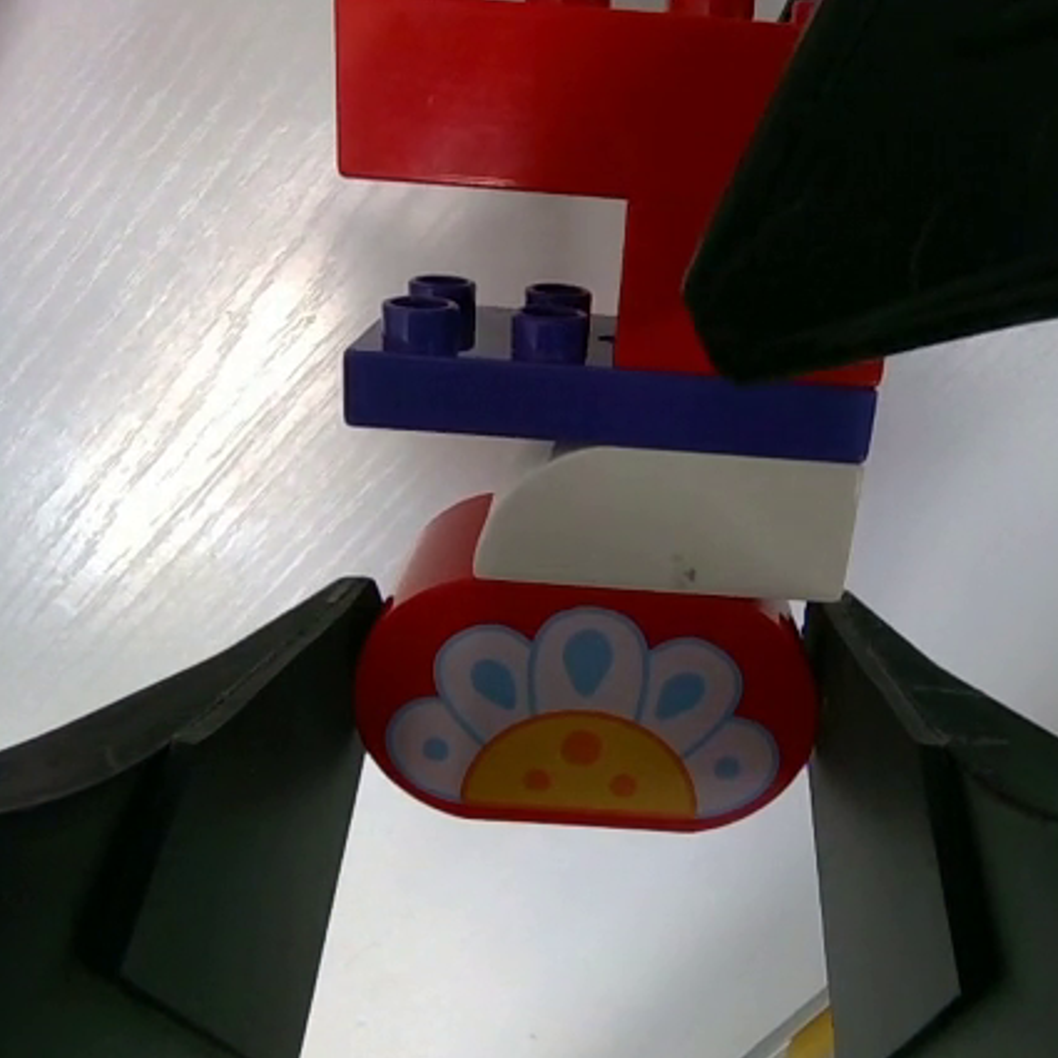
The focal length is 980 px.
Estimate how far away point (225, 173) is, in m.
0.178
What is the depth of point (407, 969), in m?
0.243
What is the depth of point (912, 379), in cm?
20.7
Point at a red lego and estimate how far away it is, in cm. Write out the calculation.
Pixel: (511, 700)
Edges: (379, 621), (795, 773)
Apparent span = sqrt((795 - 379)^2 + (773 - 621)^2) = 443 px
Physical span ≈ 5.9 cm
Depth = focal length * physical span / apparent span = 980 * 5.9 / 443 = 13.1 cm
